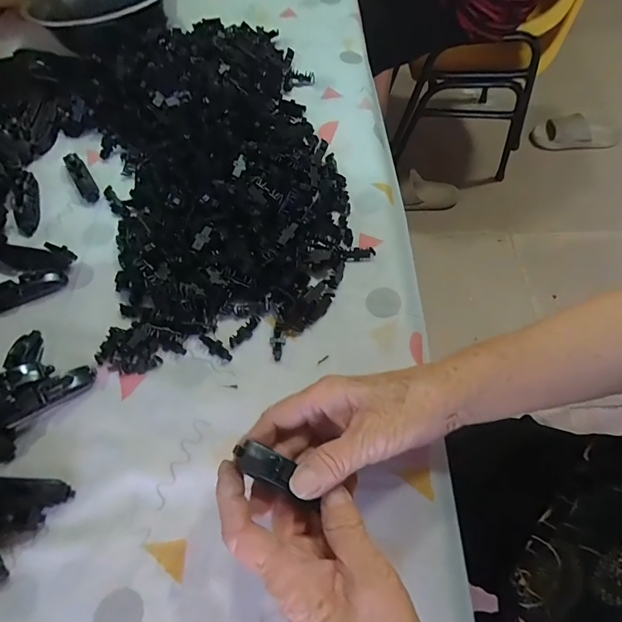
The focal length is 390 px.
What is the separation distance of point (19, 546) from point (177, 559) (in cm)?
11.6

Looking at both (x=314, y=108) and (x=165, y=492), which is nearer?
(x=165, y=492)

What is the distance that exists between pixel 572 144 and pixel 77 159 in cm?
135.4

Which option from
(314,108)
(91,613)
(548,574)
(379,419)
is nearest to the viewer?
(379,419)

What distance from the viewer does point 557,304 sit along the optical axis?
100.6cm

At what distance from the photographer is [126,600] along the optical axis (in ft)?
0.895

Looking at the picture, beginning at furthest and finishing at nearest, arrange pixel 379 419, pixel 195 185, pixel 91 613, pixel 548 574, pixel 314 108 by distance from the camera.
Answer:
pixel 314 108, pixel 195 185, pixel 548 574, pixel 91 613, pixel 379 419

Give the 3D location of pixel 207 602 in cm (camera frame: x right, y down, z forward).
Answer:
(-7.2, 20.1, 27.2)

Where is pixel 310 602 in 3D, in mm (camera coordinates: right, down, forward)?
(0, 142, 192)

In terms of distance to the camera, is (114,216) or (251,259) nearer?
(251,259)

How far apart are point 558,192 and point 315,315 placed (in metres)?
1.572

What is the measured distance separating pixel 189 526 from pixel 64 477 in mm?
108

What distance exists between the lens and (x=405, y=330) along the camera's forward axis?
357mm

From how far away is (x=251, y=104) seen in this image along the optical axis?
1.477 feet

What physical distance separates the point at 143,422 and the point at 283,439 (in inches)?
5.44

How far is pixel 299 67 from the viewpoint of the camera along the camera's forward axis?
51.5 centimetres

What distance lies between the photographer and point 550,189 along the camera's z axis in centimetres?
149.0

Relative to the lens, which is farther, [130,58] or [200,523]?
[130,58]

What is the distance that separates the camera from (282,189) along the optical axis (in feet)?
1.303

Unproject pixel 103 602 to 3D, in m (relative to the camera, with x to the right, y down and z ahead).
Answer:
(-0.144, 0.202, 0.273)

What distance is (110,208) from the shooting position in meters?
0.424

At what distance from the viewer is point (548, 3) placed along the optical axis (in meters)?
0.800
